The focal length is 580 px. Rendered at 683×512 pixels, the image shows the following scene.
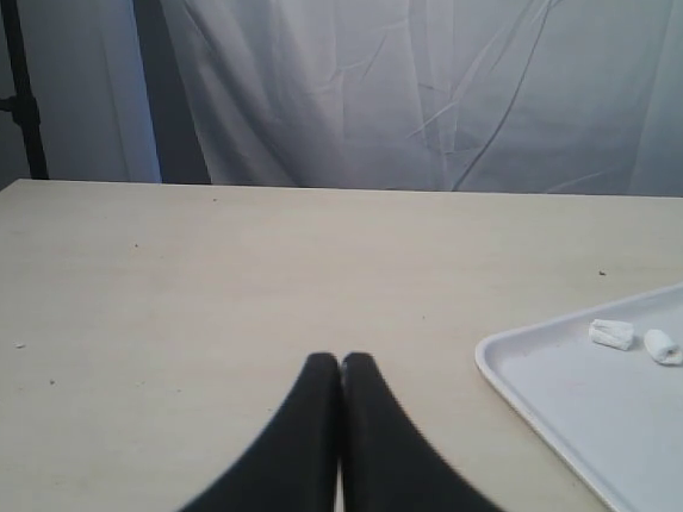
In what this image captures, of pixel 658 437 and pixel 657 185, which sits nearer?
pixel 658 437

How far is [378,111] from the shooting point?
2.548 feet

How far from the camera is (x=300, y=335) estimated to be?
1.456ft

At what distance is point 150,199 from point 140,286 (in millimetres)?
184

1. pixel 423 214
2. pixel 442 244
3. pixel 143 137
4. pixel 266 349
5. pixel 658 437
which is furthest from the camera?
pixel 143 137

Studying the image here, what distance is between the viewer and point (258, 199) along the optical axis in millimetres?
660

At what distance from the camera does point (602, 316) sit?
45.8cm

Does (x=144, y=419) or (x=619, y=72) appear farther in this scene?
(x=619, y=72)

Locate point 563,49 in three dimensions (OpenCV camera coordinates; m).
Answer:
(0.269, -0.251, 0.714)

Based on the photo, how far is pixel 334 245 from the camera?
568 mm

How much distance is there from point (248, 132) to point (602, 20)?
480mm

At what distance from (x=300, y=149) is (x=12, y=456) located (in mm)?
565

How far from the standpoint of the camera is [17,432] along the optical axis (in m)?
0.359

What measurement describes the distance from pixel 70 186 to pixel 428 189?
46.2cm

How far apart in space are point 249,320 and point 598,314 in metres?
0.269

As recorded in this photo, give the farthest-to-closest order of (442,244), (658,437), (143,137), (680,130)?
1. (143,137)
2. (680,130)
3. (442,244)
4. (658,437)

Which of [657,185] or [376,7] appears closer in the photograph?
[376,7]

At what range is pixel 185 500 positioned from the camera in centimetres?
31.9

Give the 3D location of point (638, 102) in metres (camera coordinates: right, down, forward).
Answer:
(0.372, -0.192, 0.741)

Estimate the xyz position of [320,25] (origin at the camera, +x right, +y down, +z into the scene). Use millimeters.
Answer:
(-27, -289, 730)

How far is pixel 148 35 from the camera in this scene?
832 millimetres

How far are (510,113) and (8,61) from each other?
0.631m

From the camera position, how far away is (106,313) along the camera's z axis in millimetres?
466
